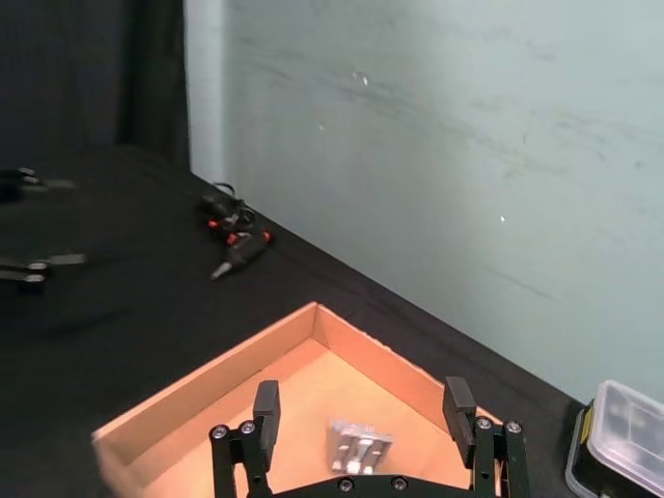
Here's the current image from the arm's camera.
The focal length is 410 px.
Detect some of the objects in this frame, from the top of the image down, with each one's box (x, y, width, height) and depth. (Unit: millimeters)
- orange cardboard box: [92, 303, 378, 195]; 365 mm
- clear plastic container: [587, 381, 77, 117]; 295 mm

